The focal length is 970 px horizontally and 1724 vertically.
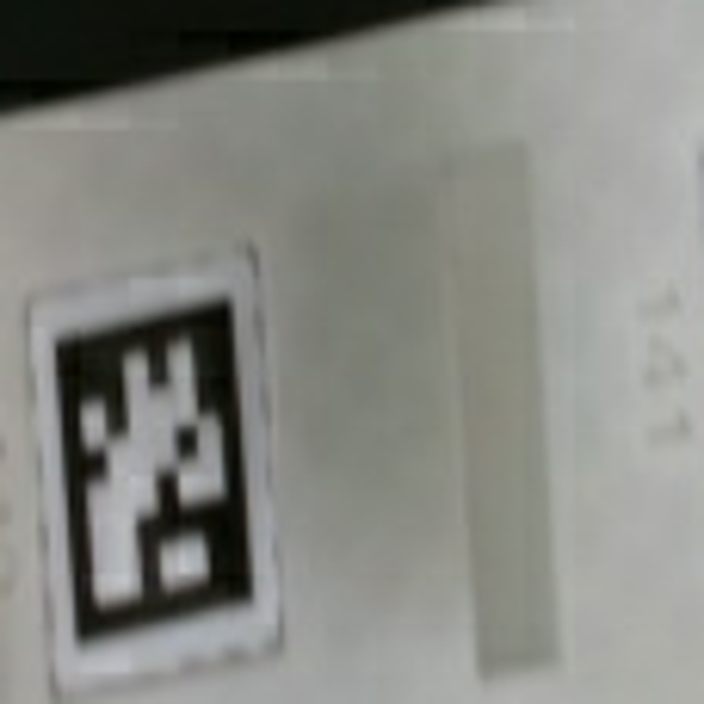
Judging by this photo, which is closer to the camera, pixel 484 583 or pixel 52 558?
pixel 484 583

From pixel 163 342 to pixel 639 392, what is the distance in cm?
5.2

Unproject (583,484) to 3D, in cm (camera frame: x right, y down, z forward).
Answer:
(2.5, 0.8, 10.6)

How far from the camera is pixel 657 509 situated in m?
0.10

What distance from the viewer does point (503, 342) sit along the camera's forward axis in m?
0.09

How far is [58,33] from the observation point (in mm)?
120

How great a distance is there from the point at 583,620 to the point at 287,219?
41 mm

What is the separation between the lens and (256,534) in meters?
0.11

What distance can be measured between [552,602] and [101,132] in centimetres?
5.7

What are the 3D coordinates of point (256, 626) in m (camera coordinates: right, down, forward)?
(-0.011, 0.017, 0.108)

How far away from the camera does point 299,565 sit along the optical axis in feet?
0.35

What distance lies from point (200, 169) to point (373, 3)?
2.4 cm

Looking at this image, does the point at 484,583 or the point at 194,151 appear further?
the point at 194,151

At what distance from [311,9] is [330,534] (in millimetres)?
36

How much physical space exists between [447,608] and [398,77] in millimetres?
33

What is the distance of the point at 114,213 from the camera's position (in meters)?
0.11

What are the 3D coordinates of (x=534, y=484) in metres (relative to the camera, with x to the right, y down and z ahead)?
(0.017, 0.007, 0.088)

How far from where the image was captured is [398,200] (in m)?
0.11

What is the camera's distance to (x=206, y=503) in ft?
0.36

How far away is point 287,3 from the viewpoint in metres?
0.12
